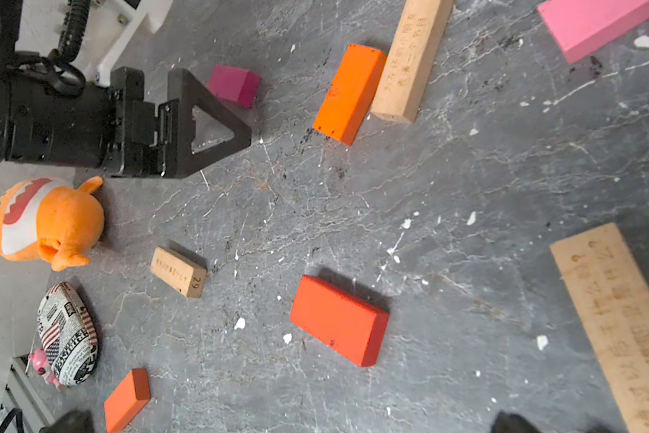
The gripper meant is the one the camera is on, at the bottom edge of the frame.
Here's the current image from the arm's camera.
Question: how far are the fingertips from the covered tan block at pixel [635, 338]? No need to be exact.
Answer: ~14cm

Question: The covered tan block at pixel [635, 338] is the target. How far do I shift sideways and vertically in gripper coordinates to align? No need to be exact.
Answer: right: 12cm and down: 2cm

